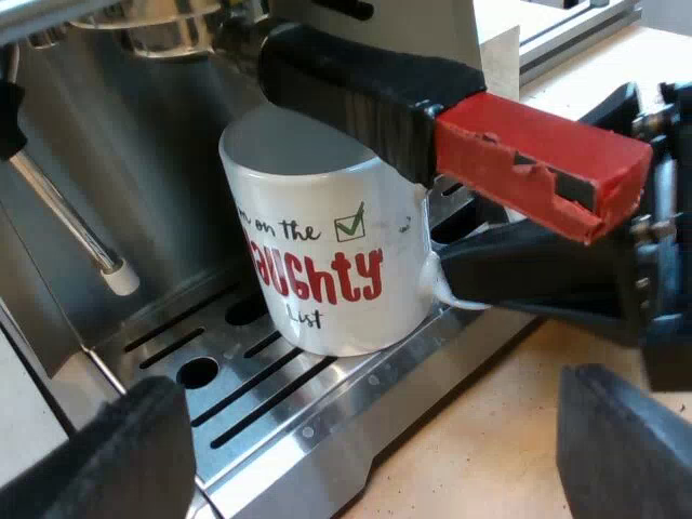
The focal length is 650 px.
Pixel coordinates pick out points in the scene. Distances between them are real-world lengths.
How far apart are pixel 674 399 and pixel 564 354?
5.5cm

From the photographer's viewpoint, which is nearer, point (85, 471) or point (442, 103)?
point (85, 471)

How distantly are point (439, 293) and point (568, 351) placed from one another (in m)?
0.097

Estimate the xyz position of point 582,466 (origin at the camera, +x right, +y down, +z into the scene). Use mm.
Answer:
(37, 31, 109)

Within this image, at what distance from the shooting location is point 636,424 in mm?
92

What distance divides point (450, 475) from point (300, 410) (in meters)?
0.081

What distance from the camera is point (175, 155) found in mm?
308

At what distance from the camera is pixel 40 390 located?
31.1cm

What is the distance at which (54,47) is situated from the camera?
25.5 centimetres

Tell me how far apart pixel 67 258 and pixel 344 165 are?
14.1 cm

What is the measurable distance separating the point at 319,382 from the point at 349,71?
5.80 inches

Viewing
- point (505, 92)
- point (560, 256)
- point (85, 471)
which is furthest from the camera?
point (505, 92)

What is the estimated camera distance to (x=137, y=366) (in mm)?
304

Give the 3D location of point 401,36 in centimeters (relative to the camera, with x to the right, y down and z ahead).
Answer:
(2.6, -13.3, 36.5)

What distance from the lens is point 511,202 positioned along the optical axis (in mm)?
150

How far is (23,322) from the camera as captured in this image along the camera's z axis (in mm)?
297

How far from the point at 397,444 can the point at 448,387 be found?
0.126 ft

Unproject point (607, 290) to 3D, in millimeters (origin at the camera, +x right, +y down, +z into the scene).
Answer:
(81, 5, 211)

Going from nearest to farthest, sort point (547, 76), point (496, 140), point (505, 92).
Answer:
1. point (496, 140)
2. point (505, 92)
3. point (547, 76)

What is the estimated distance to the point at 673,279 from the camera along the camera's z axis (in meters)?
0.196

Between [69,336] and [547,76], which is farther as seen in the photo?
[547,76]

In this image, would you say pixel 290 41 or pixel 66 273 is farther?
pixel 66 273

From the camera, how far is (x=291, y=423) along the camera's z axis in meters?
0.270
